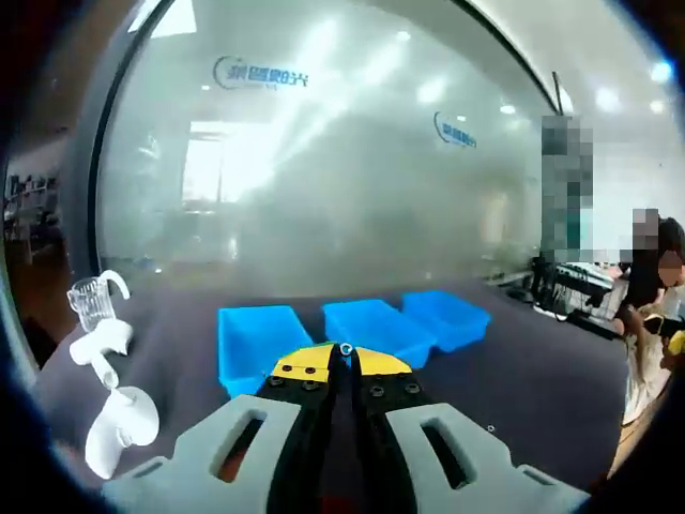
does point <376, 110> exceed 100 centimeters in distance from the camera
[A] Yes [B] No
[B] No
Along the optical axis, what's the offset from point <314, 300> to point <371, 291>?
[A] 34 centimeters [B] 18 centimeters [C] 10 centimeters
[C] 10 centimeters
What's the depth to point <472, 224>?
[A] 78 centimeters [B] 162 centimeters
[A] 78 centimeters
How far off is point <524, 259> from whoever took this picture?
[A] 78 centimeters [B] 112 centimeters
[B] 112 centimeters
distance camera point <420, 290>
[A] 143 centimeters [B] 64 centimeters [C] 43 centimeters [D] 96 centimeters
[B] 64 centimeters
i need the depth for point <330, 150>
[A] 78 centimeters [B] 32 centimeters [C] 50 centimeters
[C] 50 centimeters
How far apart are point <420, 290> and point <376, 110> in real space, point to point?
[A] 111 centimeters [B] 52 centimeters
[B] 52 centimeters
